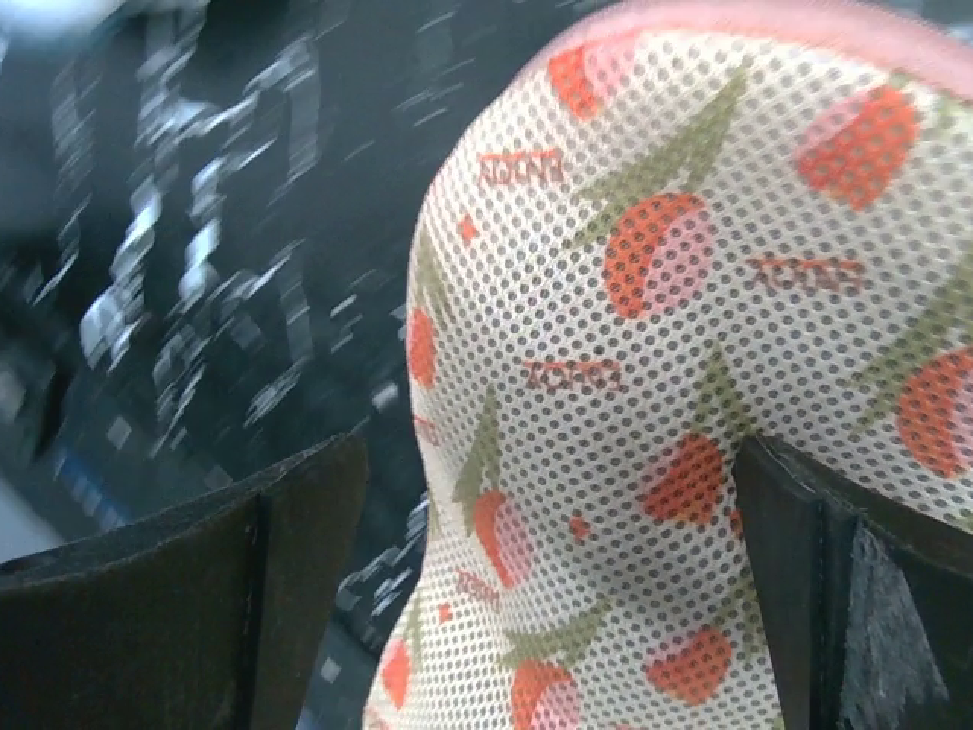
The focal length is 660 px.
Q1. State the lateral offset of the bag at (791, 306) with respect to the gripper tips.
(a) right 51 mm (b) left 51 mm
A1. a

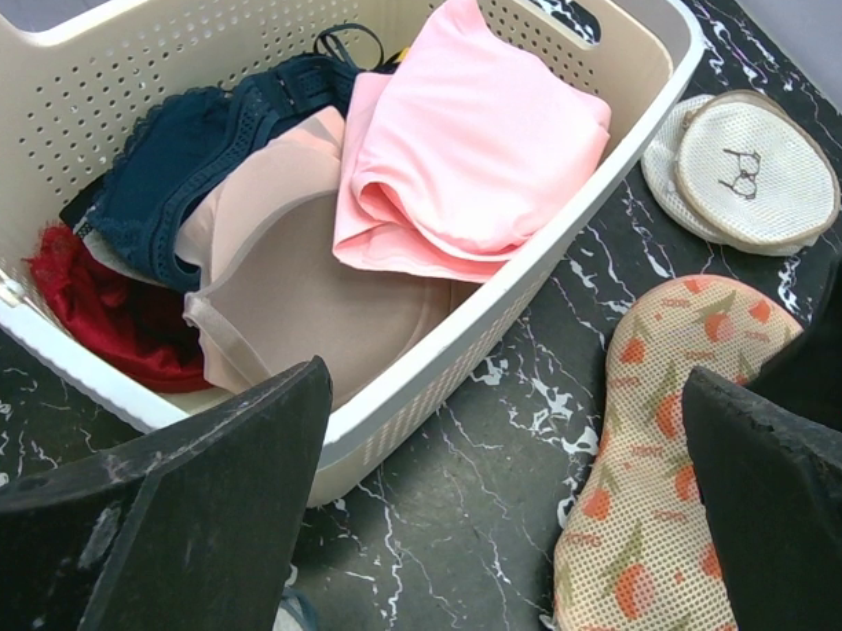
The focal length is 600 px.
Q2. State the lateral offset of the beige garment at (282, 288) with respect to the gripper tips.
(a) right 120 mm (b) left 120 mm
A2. b

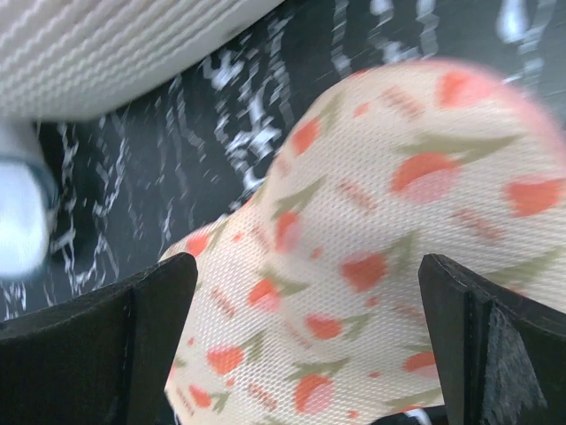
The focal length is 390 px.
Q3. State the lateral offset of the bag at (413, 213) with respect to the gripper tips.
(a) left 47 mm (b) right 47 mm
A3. b

